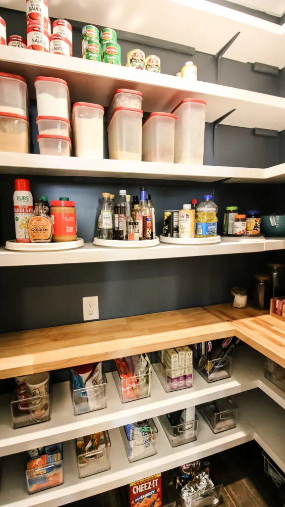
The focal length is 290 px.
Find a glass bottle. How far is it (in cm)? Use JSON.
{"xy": [144, 216], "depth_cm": 118.0}
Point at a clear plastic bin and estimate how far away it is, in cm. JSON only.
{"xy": [190, 131], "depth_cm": 115.6}
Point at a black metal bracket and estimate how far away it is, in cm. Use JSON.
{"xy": [221, 54], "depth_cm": 141.7}
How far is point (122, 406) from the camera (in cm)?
124.0
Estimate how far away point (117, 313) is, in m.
1.456
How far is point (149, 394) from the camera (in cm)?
128.4
